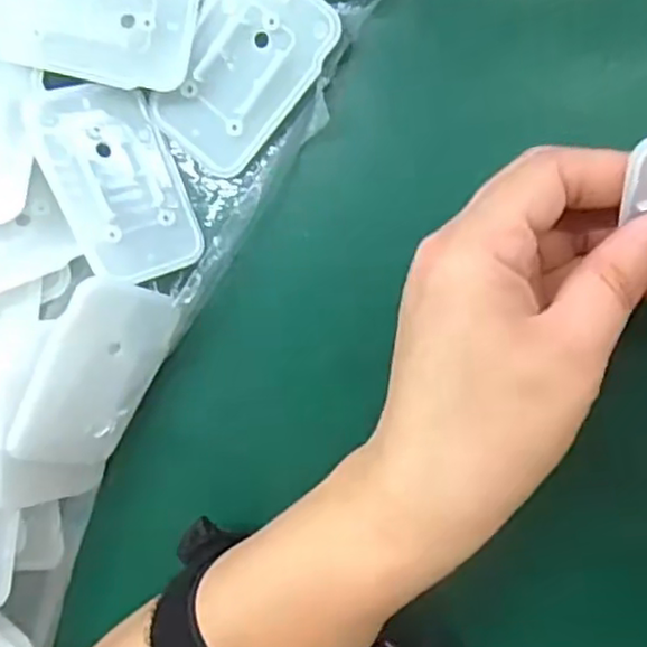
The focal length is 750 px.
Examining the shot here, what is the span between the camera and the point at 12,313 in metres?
0.26

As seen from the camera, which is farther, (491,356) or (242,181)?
(242,181)

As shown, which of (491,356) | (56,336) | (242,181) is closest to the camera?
(491,356)

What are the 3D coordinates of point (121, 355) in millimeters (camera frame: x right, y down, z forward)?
(-70, 11, 261)

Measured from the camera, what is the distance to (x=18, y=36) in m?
0.26

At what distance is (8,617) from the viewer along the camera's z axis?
11.13 inches

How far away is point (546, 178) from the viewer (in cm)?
20.0

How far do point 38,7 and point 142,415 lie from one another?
0.476ft

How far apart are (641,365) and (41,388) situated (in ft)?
0.75

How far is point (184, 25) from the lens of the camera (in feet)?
0.85

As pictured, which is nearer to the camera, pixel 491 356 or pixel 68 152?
pixel 491 356

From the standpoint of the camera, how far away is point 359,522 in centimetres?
20.4

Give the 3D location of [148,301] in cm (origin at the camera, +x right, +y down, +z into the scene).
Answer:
(-6.0, -0.7, 26.1)

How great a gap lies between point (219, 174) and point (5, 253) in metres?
0.08

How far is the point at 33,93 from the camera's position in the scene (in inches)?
10.11

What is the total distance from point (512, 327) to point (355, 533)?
70 millimetres

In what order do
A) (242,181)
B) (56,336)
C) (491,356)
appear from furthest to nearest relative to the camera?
(242,181) → (56,336) → (491,356)

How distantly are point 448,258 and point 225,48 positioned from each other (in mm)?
119

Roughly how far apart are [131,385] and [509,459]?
14.2 centimetres

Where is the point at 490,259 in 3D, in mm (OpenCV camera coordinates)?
(43, -16, 191)

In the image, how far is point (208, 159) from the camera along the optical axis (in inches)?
10.64

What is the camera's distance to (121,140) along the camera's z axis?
264 millimetres
